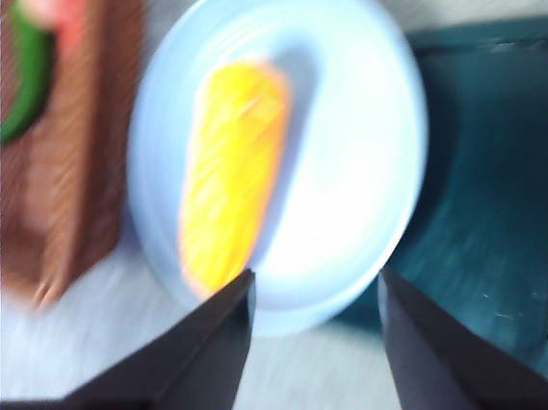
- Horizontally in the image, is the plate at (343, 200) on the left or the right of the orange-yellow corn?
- Right.
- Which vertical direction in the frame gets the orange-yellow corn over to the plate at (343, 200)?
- Down.
